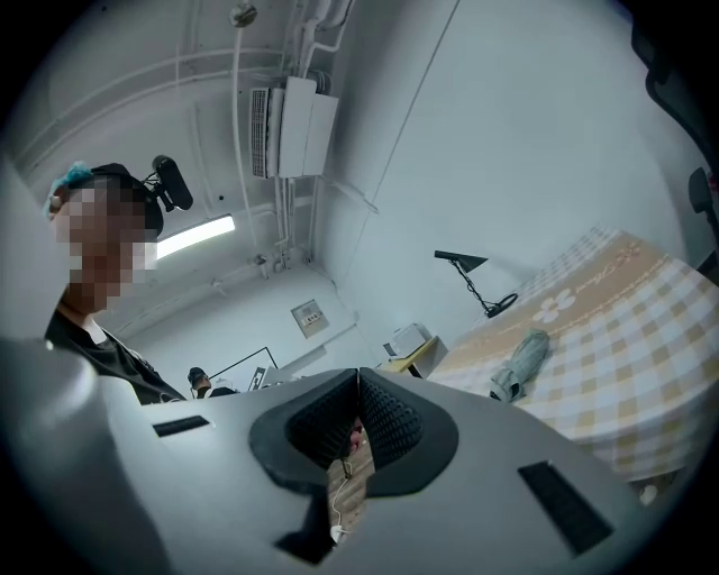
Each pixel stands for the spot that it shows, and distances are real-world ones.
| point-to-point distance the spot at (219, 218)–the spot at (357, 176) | 1.30 m |
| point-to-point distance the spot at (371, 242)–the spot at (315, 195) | 0.90 m |
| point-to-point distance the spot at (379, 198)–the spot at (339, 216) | 0.62 m |
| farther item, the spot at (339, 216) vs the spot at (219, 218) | the spot at (339, 216) |
